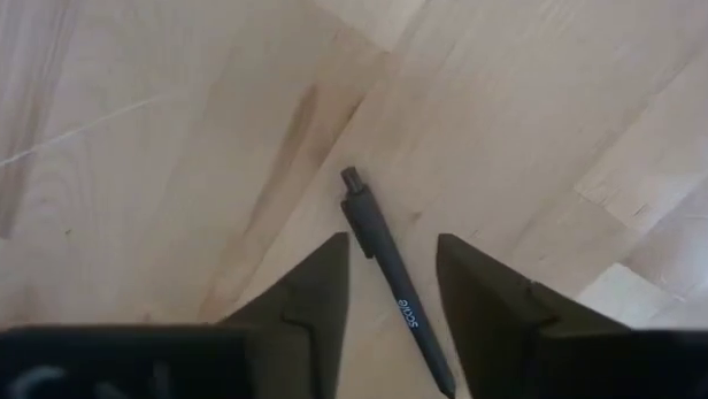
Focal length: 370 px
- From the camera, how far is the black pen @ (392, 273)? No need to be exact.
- Measured from the camera, the black pen @ (392, 273) is 160 millimeters away.
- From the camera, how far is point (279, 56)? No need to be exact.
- Measured from the camera, point (279, 56) is 125 millimeters away.
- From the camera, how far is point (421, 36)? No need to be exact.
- Measured from the camera, point (421, 36) is 125 millimeters away.
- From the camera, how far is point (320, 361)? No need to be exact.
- Measured from the camera, point (320, 361) is 76 millimeters away.
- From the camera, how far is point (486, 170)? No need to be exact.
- Measured from the camera, point (486, 170) is 148 millimeters away.
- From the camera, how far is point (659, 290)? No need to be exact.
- Measured from the camera, point (659, 290) is 182 millimeters away.
